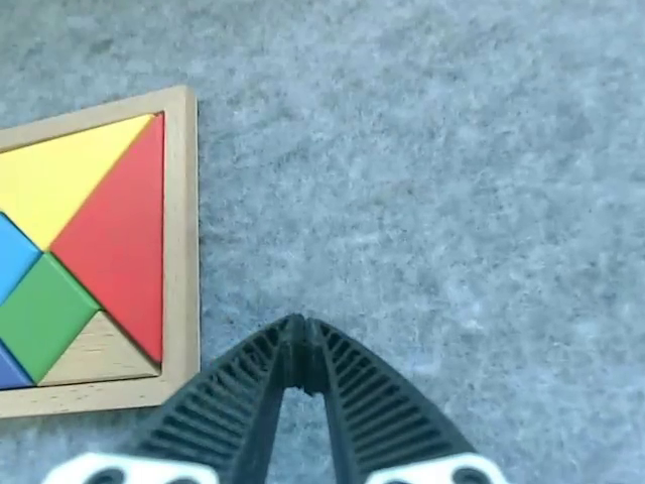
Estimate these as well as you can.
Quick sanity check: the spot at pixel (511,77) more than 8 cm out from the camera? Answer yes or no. yes
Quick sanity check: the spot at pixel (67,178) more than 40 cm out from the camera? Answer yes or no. no
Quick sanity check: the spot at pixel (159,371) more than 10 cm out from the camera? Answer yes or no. yes
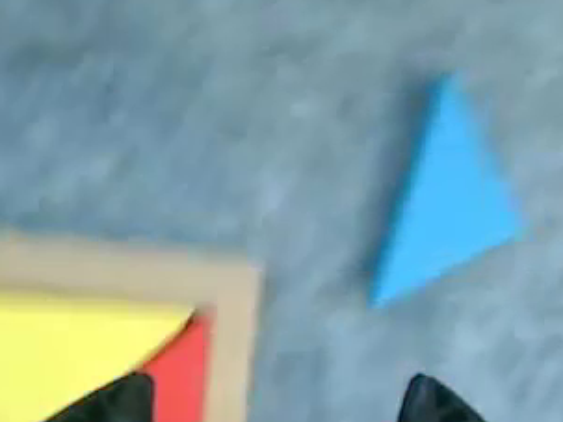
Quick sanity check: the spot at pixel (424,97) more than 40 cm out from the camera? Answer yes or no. no
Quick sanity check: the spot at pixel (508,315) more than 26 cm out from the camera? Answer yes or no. no
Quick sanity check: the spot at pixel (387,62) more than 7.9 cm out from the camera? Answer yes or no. yes
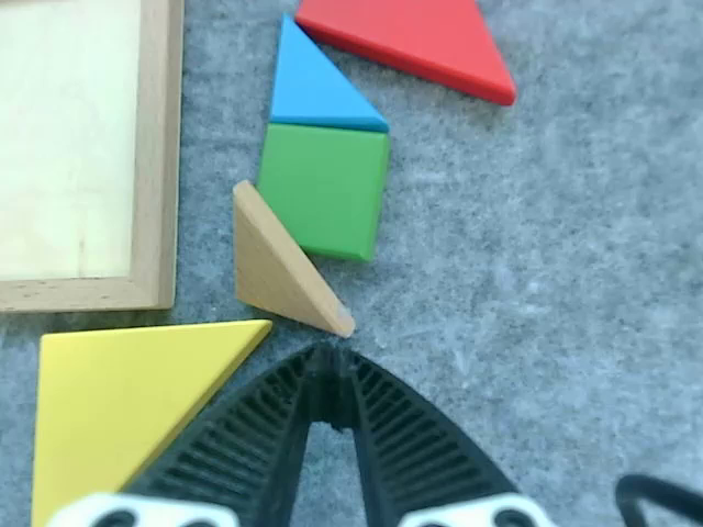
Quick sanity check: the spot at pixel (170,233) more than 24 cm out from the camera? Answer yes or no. no
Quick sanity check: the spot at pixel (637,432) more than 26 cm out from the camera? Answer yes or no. no
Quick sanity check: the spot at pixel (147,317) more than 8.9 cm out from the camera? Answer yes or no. yes
